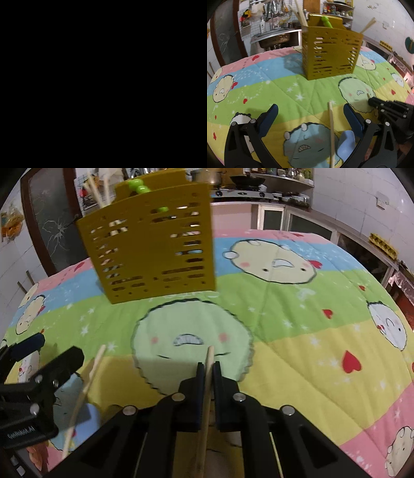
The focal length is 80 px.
the steel sink at [274, 37]/the green utensil at [326, 22] closer to camera = green utensil
the cartoon-print cloth at [271, 84] or pixel [289, 133] farther away = cartoon-print cloth at [271, 84]
depth to pixel [283, 83] (cm) = 19.1
